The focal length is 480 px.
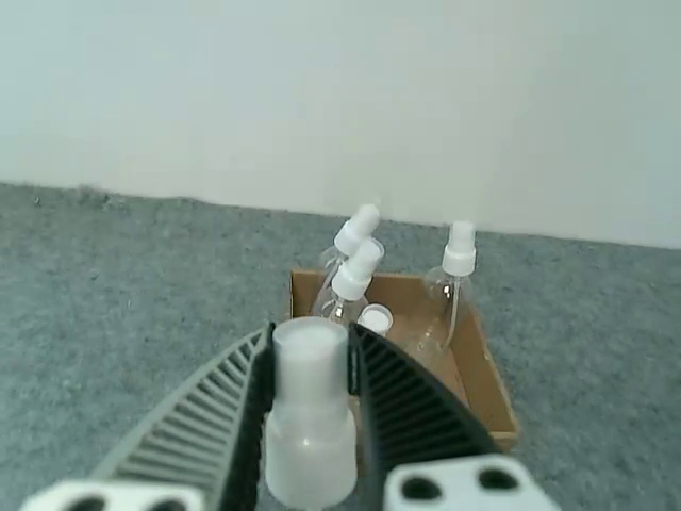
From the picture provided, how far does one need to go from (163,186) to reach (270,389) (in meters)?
0.49

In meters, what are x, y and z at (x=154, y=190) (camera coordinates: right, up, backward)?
(-0.216, 0.081, -0.563)

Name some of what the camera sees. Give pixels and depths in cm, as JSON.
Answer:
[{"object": "pale wall", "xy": [341, 96], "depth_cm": 51.0}]

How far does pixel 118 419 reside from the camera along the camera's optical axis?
330 mm

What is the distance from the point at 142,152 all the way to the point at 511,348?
0.43 m

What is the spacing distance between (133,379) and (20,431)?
0.244 feet

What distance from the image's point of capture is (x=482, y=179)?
0.57m

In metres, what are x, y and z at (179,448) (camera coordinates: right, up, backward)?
(-0.028, -0.033, -0.083)

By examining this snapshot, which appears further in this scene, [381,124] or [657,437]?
[381,124]

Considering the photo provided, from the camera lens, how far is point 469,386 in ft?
1.29

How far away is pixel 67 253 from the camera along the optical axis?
1.405 ft

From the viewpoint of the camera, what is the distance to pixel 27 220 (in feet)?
1.49

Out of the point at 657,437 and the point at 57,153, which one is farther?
the point at 57,153

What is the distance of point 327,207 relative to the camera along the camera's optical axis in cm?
58.3

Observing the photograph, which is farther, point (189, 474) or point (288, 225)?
point (288, 225)

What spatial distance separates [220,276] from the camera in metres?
0.43

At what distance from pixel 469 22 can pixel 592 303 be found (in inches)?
12.21

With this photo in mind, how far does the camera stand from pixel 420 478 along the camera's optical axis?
73 millimetres
